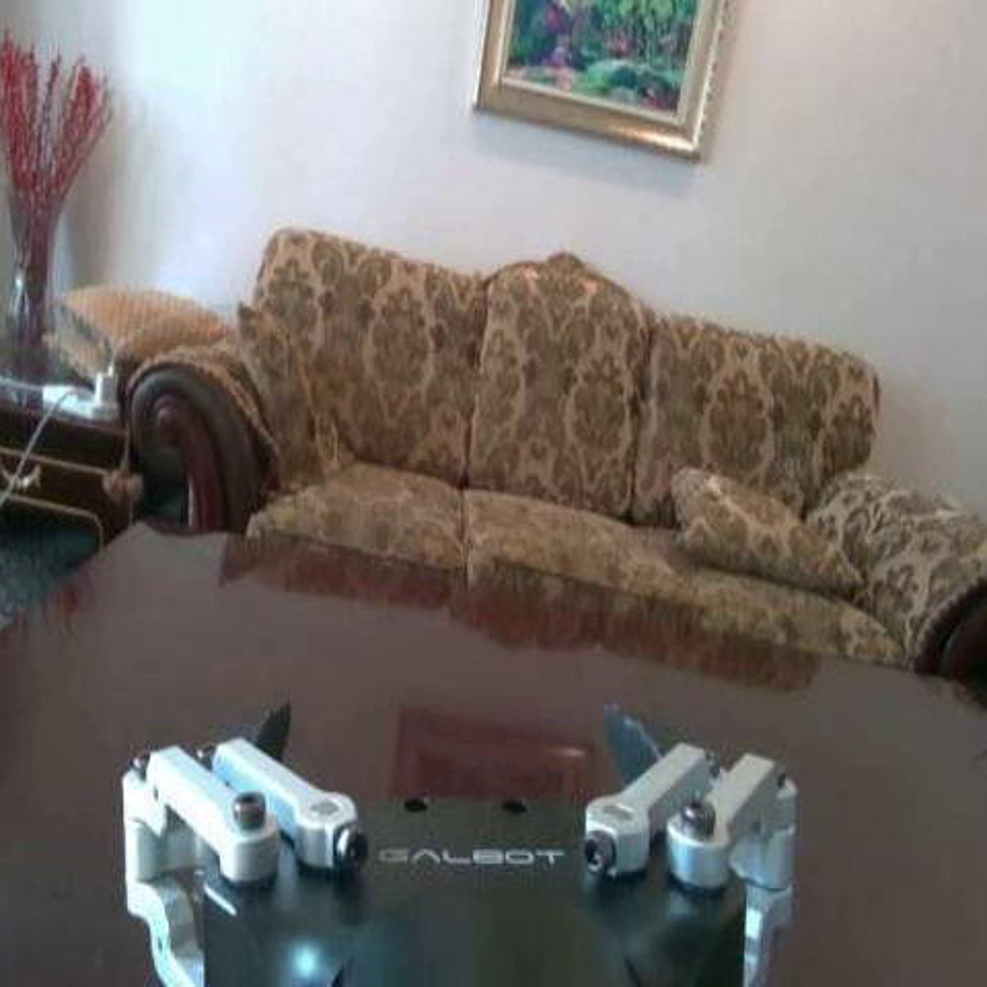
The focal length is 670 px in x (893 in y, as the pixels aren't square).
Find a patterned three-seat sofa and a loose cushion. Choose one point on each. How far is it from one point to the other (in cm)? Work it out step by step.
Patterned three-seat sofa: pixel (552, 430), depth ≈ 215.4 cm
Loose cushion: pixel (757, 529), depth ≈ 178.1 cm
Difference across the image ≈ 52.8 cm
Depth difference = 215.4 − 178.1 = 37.3 cm
Total distance = √(difference across the image² + depth difference²) = √(52.8² + 37.3²) = 64.6 cm
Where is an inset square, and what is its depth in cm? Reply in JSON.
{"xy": [480, 753], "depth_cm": 75.4}
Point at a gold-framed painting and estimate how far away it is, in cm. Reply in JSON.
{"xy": [603, 62], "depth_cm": 229.7}
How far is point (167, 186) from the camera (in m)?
2.43
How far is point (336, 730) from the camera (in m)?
0.74
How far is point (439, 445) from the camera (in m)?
2.16
